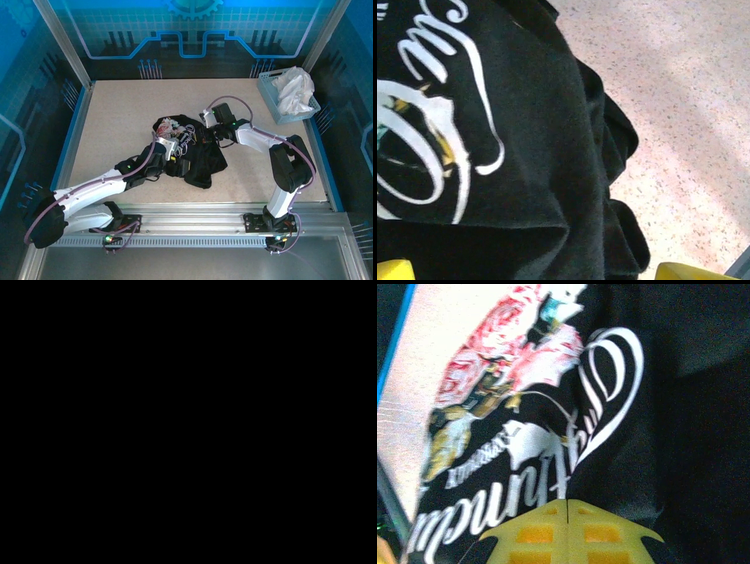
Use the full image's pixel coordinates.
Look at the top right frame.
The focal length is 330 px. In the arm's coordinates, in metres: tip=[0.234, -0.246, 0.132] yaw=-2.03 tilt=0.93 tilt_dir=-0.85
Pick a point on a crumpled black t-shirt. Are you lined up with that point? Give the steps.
Crumpled black t-shirt: at (537, 211)
Where the gripper would land if lowered vertically: (486, 279)
Offset right in the picture: about 0.009 m
Offset up in the picture: about 0.023 m
Picture right, in the arm's axes = (cos(yaw), sin(yaw)) = (cos(-2.03), sin(-2.03)) = (-0.443, -0.896)
Picture up, in the arm's axes = (-sin(yaw), cos(yaw)) = (0.896, -0.443)
Move = offset right * picture right + offset up * picture up = 0.009 * (-0.443, -0.896) + 0.023 * (0.896, -0.443) = (0.017, -0.018) m
Target = tip + move = (0.234, -0.246) + (0.017, -0.018) = (0.251, -0.264) m
Length of the move = sqrt(0.017^2 + (-0.018)^2) = 0.025 m
Lined up (within 0.02 m)? 0.025 >= 0.02, so no
